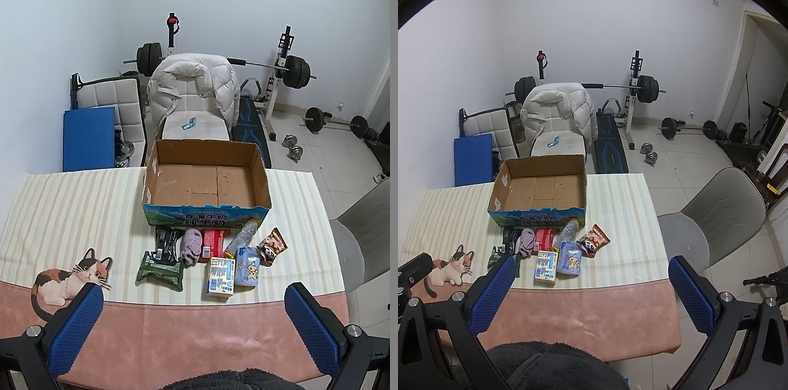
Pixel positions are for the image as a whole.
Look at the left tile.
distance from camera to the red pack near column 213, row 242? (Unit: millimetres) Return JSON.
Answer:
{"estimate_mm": 588}
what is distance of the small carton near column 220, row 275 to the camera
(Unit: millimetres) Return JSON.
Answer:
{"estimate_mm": 519}
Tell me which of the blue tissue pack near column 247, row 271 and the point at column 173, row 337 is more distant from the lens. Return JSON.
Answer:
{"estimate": "blue tissue pack near column 247, row 271"}
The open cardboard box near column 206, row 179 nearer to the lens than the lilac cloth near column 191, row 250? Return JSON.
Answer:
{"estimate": false}
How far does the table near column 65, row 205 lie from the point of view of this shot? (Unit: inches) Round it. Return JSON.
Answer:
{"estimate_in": 27}
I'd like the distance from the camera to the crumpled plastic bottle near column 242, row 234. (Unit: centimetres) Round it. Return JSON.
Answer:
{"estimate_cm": 59}
